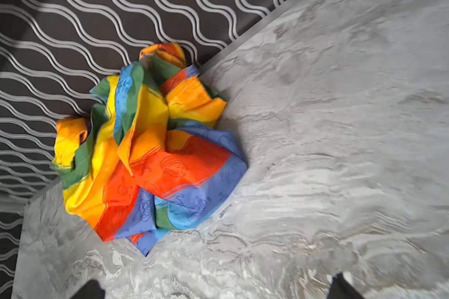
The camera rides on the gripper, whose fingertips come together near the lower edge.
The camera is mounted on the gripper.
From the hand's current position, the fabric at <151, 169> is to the left.
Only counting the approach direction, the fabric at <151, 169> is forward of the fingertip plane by 19.9 centimetres.
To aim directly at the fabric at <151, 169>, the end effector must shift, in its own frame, down.
